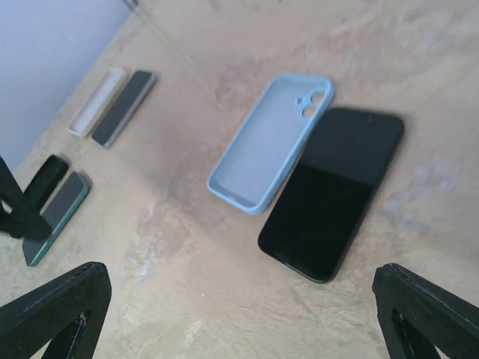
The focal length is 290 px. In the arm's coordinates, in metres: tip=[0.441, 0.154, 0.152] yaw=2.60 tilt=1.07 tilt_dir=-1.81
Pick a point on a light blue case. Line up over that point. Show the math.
Light blue case: pixel (248, 175)
Going straight down, the gripper lands at: (339, 317)
Gap right in the picture ≈ -0.066 m
Gap up in the picture ≈ 0.131 m
Picture right, in the arm's axes = (cos(yaw), sin(yaw)) = (cos(2.60), sin(2.60)) = (-0.857, 0.516)
Picture up, in the arm's axes = (-sin(yaw), cos(yaw)) = (-0.516, -0.857)
Move = gap right · picture right + gap up · picture up = -0.066 · (-0.857, 0.516) + 0.131 · (-0.516, -0.857) = (-0.011, -0.146) m
New position = tip + move = (0.441, 0.154) + (-0.011, -0.146) = (0.430, 0.008) m
Length of the move = √((-0.011)² + (-0.146)²) = 0.146 m
Lined up before moving (within 0.02 m)? 0.146 ≥ 0.02, so no
